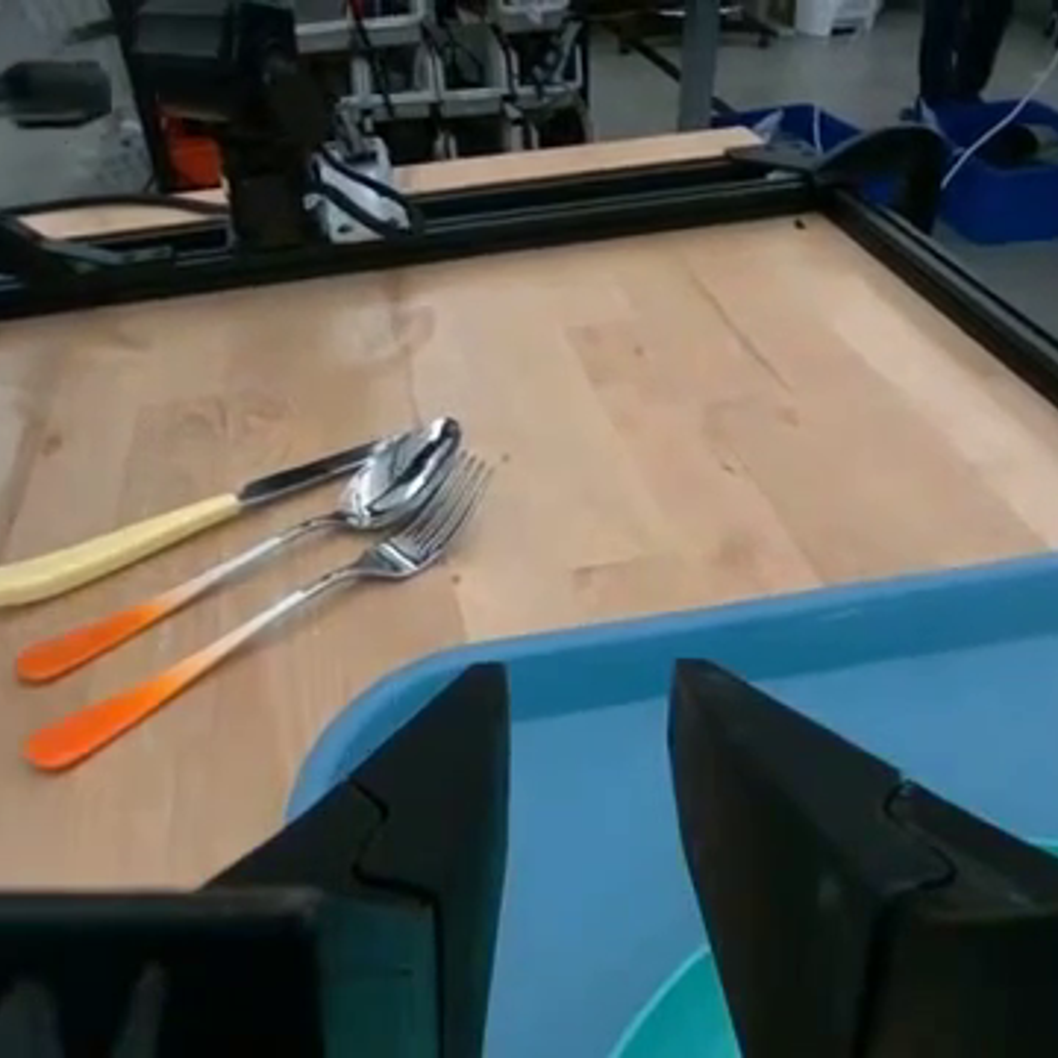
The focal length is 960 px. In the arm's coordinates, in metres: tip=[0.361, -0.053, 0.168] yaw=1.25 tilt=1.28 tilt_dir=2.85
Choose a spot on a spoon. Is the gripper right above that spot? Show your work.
Spoon: pixel (401, 474)
Going straight down, the gripper lands: below the picture
Offset right in the picture ≈ -0.060 m
Offset up in the picture ≈ 0.258 m
Picture right, in the arm's axes = (cos(yaw), sin(yaw)) = (cos(1.25), sin(1.25)) = (0.315, 0.949)
Picture up, in the arm's axes = (-sin(yaw), cos(yaw)) = (-0.949, 0.315)
Move = offset right · picture right + offset up · picture up = -0.060 · (0.315, 0.949) + 0.258 · (-0.949, 0.315) = (-0.264, 0.024) m
Goal = tip + move = (0.361, -0.053) + (-0.264, 0.024) = (0.097, -0.029) m
Length of the move = √((-0.264)² + 0.024²) = 0.265 m
Lined up (within 0.02 m)? 0.265 ≥ 0.02, so no
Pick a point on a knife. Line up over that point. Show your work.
Knife: pixel (22, 583)
Going straight down, the gripper lands: below the picture
Offset right in the picture ≈ -0.208 m
Offset up in the picture ≈ 0.209 m
Picture right, in the arm's axes = (cos(yaw), sin(yaw)) = (cos(1.25), sin(1.25)) = (0.315, 0.949)
Picture up, in the arm's axes = (-sin(yaw), cos(yaw)) = (-0.949, 0.315)
Move = offset right · picture right + offset up · picture up = -0.208 · (0.315, 0.949) + 0.209 · (-0.949, 0.315) = (-0.264, -0.132) m
Goal = tip + move = (0.361, -0.053) + (-0.264, -0.132) = (0.097, -0.185) m
Length of the move = √((-0.264)² + (-0.132)²) = 0.295 m
Lined up before moving (within 0.02 m)? 0.295 ≥ 0.02, so no
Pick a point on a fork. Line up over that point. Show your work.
Fork: pixel (401, 556)
Going straight down, the gripper lands: below the picture
Offset right in the picture ≈ -0.059 m
Offset up in the picture ≈ 0.222 m
Picture right, in the arm's axes = (cos(yaw), sin(yaw)) = (cos(1.25), sin(1.25)) = (0.315, 0.949)
Picture up, in the arm's axes = (-sin(yaw), cos(yaw)) = (-0.949, 0.315)
Move = offset right · picture right + offset up · picture up = -0.059 · (0.315, 0.949) + 0.222 · (-0.949, 0.315) = (-0.229, 0.014) m
Goal = tip + move = (0.361, -0.053) + (-0.229, 0.014) = (0.132, -0.039) m
Length of the move = √((-0.229)² + 0.014²) = 0.229 m
Lined up before moving (within 0.02 m)? 0.229 ≥ 0.02, so no
